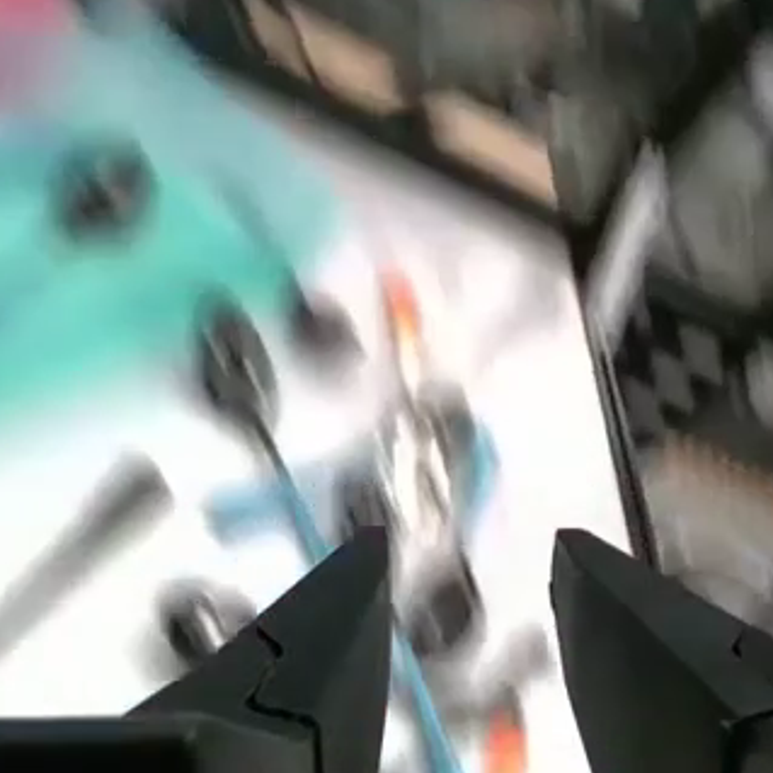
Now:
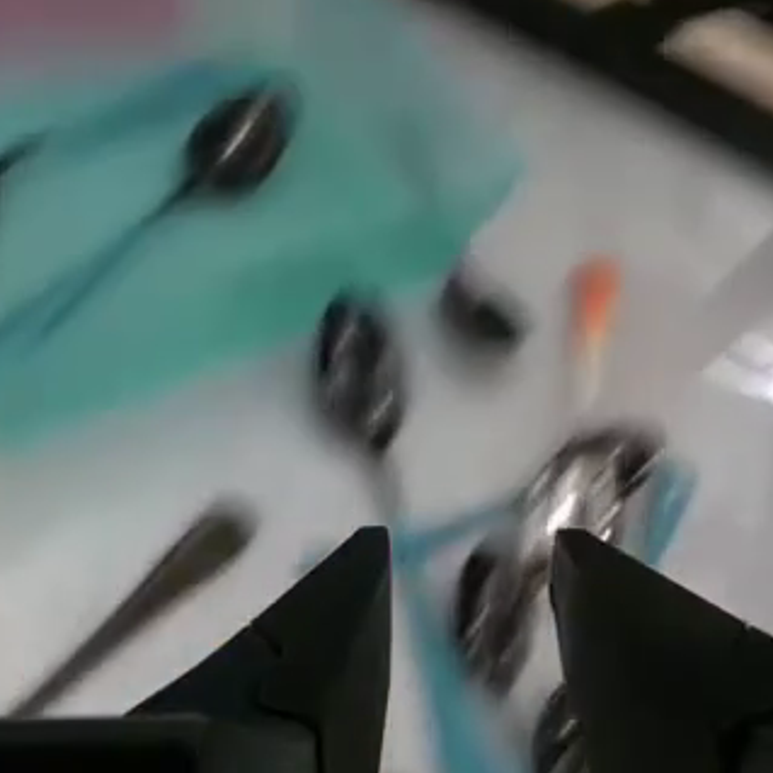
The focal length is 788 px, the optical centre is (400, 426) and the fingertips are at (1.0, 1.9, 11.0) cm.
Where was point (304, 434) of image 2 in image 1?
[190, 408]
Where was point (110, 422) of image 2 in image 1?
[28, 403]
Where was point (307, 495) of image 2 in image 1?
[201, 453]
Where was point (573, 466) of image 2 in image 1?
[410, 436]
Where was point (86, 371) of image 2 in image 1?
[2, 364]
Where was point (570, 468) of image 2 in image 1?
[409, 438]
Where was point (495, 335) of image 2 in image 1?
[333, 335]
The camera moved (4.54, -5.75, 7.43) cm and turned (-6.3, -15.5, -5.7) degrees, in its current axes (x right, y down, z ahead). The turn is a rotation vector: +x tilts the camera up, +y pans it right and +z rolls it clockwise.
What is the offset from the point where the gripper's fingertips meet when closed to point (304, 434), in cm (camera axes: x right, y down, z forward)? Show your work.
In image 1: (190, 408)
Lens distortion: small
Without the rotation = (190, 408) rotated by (6.3, 15.5, 5.7) degrees = (414, 313)
Disparity in y = 313 − 434 = -121 px
Pixels from centre = 313 − 426 = -113 px
Depth = (focal length × move down − pixels from centre × move ahead) ÷ disparity = (788 × (-5.75) − (-113) × 7.43) ÷ (-121) = (-4531 − (-839.59)) ÷ (-121) = -3691.41 ÷ (-121) = 30.5 cm
Right of the camera = (x − centre x) × depth ÷ focal length = (304 − 400) × 30.5 ÷ 788 = -3.7 cm
Down from the camera = (y − centre y) × depth ÷ focal length = (434 − 426) × 30.5 ÷ 788 = 0.3 cm
From the fingertips = (right, down, depth) − fingertips = (-3.7, 0.3, 30.5) − (1.0, 1.9, 11.0) = (-4.7, -1.6, 19.5) cm
Would the fingertips close on that exact spot? no
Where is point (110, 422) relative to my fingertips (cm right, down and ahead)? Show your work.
In image 1: (28, 403)
Lens distortion: small
Without the rotation = (28, 403) rotated by (6.3, 15.5, 5.7) degrees = (269, 297)
Disparity in x = 269 − 110 = 159 px
Pixels from centre = 269 − 400 = -131 px
Depth = (focal length × move right − pixels from centre × move ahead) ÷ disparity = (788 × 4.54 − (-131) × 7.43) ÷ 159 = (3577.52 − (-973.33)) ÷ 159 = 4550.85 ÷ 159 = 28.6 cm
Right of the camera = (x − centre x) × depth ÷ focal length = (110 − 400) × 28.6 ÷ 788 = -10.5 cm
Down from the camera = (y − centre y) × depth ÷ focal length = (422 − 426) × 28.6 ÷ 788 = -0.1 cm
From the fingertips = (right, down, depth) − fingertips = (-10.5, -0.1, 28.6) − (1.0, 1.9, 11.0) = (-11.5, -2.0, 17.6) cm
Would the fingertips close on that exact spot? no
